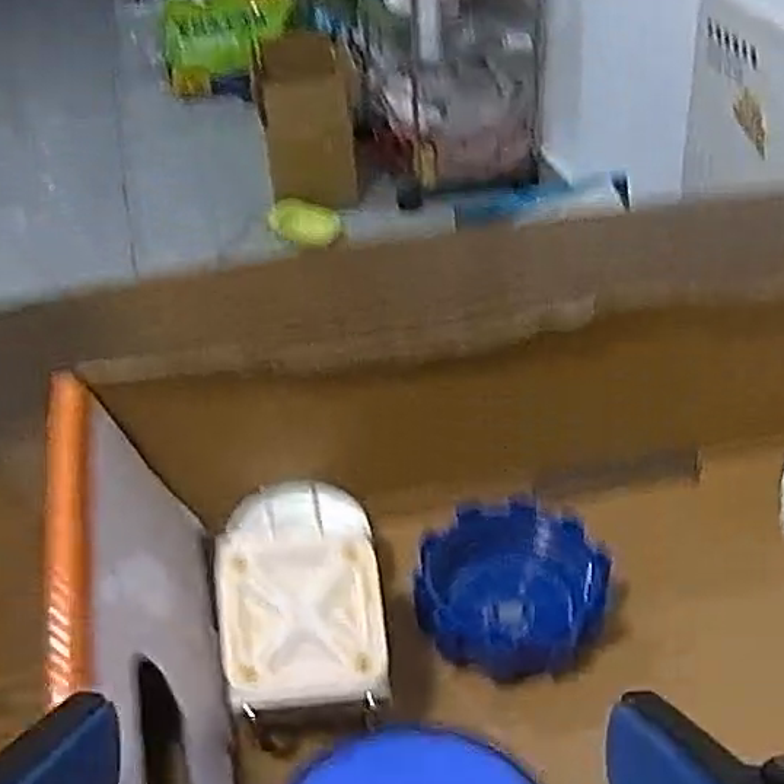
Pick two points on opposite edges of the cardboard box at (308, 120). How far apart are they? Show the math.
Actual span: about 16.9 cm
Endpoints: (263, 124), (353, 117)
Span in the image = sqrt((353 - 263)^2 + (124 - 117)^2) = 90 px
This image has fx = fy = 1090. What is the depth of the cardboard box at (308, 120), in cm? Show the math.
Distance from the camera = focal length * actual span / span in the image = 1090 * 16.9 / 90 = 204.7 cm
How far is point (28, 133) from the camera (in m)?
2.512
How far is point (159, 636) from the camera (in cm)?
26.1
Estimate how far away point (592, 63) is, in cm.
175.1
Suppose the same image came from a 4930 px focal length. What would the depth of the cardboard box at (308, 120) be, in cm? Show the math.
Distance from the camera = focal length * actual span / span in the image = 4930 * 16.9 / 90 = 925.7 cm
